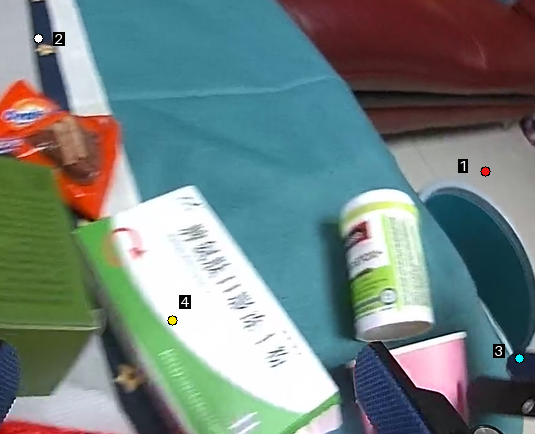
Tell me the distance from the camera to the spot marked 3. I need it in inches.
It's roughly 10.0 in from the lens.

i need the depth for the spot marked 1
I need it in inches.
About 55.0 in from the camera.

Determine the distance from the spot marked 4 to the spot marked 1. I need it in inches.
Just about 58.0 in.

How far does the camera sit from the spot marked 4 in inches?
About 7.8 in.

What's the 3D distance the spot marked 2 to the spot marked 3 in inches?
~17.7 in

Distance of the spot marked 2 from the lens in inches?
It's roughly 12.2 in from the lens.

